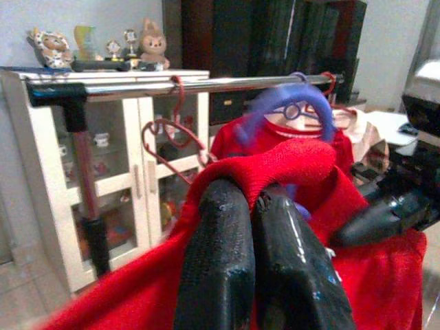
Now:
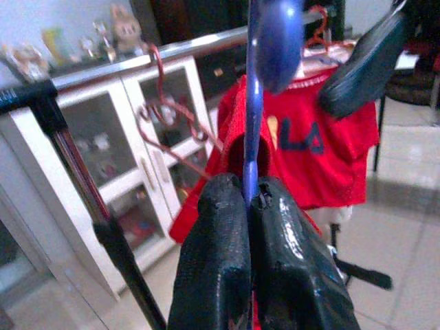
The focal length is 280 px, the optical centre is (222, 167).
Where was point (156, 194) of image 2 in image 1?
[140, 201]
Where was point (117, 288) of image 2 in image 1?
[76, 287]
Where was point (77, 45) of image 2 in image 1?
[104, 46]
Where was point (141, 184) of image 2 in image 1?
[129, 189]
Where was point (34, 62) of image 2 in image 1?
[59, 51]
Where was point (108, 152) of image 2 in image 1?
[104, 152]
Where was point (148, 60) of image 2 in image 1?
[171, 85]
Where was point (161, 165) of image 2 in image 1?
[152, 175]
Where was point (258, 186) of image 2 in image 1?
on the gripper
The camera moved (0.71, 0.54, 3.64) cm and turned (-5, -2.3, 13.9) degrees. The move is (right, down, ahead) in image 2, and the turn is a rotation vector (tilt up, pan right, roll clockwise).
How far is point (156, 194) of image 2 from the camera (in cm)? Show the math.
Match in image 1: (140, 201)
Lens distortion: small
With the camera's turn undone = (140, 201) rotated by (5, 2.3, -13.9) degrees = (160, 193)
Disparity in x = 160 - 156 = 4 px, too small to triangulate
Depth: about 104.7 cm
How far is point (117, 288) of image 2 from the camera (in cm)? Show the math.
Match in image 1: (76, 287)
Lens distortion: small
With the camera's turn undone = (76, 287) rotated by (5, 2.3, -13.9) degrees = (123, 286)
Disparity in x = 123 - 117 = 6 px, too small to triangulate
Depth: about 98.5 cm
